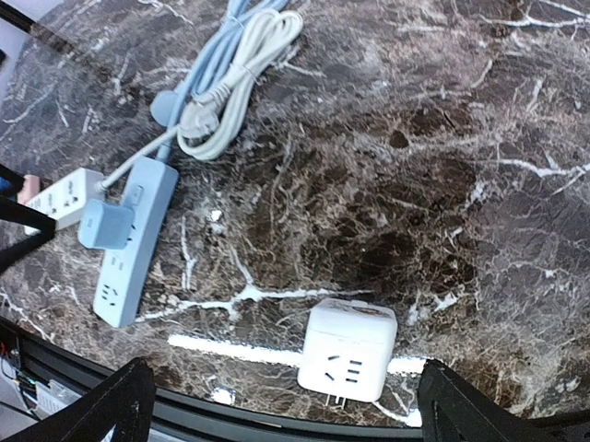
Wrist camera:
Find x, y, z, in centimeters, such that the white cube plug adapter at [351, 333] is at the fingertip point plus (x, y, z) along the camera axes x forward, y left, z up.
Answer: (8.9, -4.0, -1.7)
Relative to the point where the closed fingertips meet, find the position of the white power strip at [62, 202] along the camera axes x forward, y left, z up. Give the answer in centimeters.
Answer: (22.4, 27.2, 7.6)
